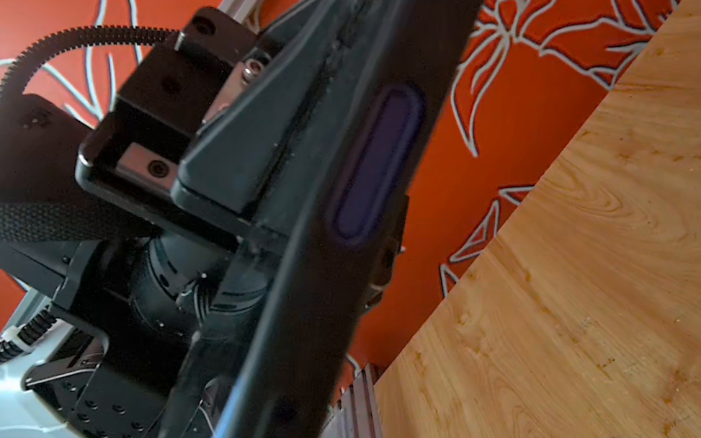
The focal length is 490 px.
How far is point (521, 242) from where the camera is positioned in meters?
0.58

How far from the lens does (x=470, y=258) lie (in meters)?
0.71

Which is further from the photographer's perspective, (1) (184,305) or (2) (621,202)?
(2) (621,202)

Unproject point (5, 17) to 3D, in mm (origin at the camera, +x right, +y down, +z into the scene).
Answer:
(-382, -213, 575)

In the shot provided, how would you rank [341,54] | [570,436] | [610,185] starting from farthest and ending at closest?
[610,185], [570,436], [341,54]

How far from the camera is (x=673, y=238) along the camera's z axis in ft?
1.29

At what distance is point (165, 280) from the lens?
0.20 metres

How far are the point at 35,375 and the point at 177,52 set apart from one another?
177 mm

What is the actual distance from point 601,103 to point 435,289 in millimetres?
336

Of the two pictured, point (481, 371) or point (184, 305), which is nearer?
point (184, 305)

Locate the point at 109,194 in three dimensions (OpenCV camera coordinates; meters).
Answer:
(-0.069, -0.007, 0.149)

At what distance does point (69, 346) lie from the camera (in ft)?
0.81

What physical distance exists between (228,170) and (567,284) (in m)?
0.43

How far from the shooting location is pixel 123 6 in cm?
57.8

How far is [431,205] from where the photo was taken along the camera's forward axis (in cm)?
68.5

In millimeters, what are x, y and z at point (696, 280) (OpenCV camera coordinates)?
(272, 45, 357)

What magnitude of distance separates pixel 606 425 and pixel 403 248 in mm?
377

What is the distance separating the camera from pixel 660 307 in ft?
1.22

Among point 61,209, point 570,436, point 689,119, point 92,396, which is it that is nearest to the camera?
point 61,209

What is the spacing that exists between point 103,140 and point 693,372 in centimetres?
38.0

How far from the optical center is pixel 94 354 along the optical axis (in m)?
0.24

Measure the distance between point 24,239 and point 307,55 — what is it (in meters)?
0.13
